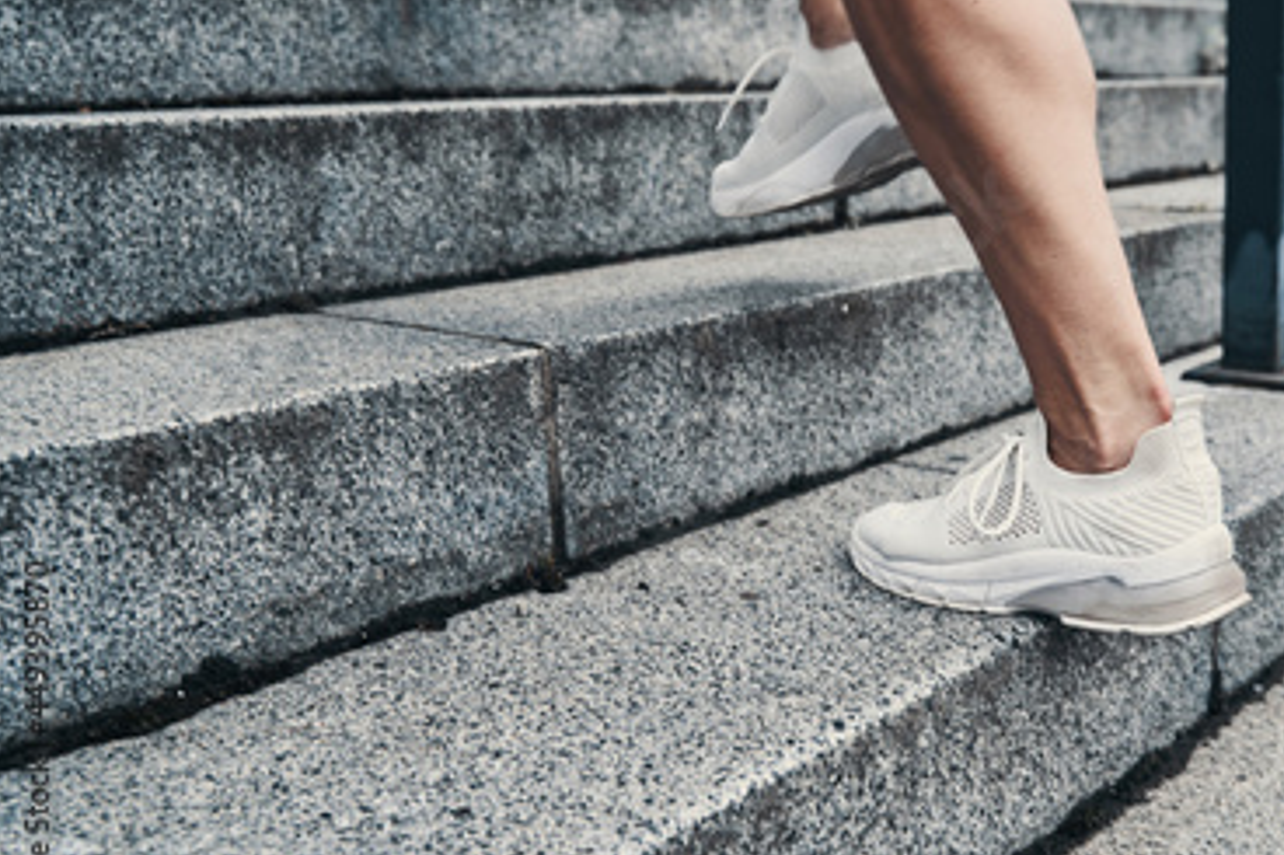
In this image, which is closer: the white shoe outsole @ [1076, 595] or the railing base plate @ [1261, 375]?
The white shoe outsole.
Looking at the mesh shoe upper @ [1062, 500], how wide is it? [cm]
About 9.2 centimeters.
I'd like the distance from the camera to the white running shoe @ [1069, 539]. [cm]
About 133.1 centimeters.
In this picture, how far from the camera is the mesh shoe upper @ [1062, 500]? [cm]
About 133.2 centimeters.
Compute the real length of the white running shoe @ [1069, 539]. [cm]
About 25.2 centimeters.
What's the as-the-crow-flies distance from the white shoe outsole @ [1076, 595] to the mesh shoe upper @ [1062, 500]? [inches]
About 2.6 inches.
